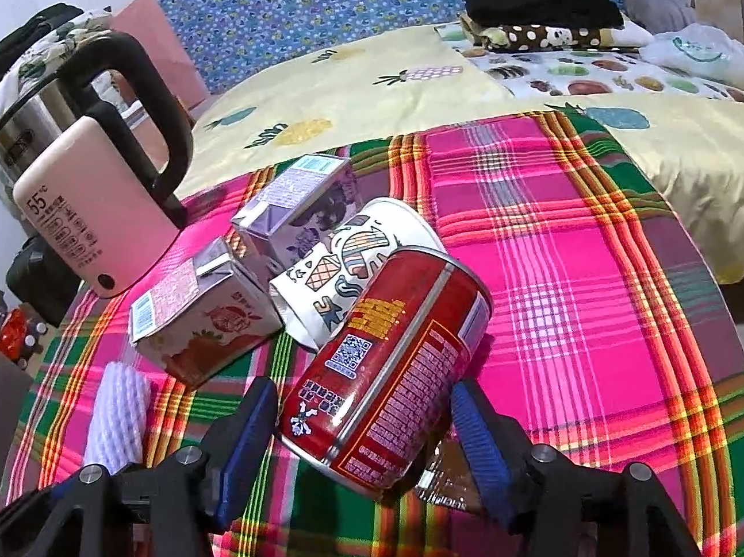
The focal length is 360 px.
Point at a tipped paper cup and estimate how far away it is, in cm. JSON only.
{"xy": [347, 267], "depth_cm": 16.4}
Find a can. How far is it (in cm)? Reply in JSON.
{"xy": [390, 371], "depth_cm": 10.8}
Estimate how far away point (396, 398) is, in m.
0.107
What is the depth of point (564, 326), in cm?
14.4
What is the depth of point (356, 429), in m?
0.102
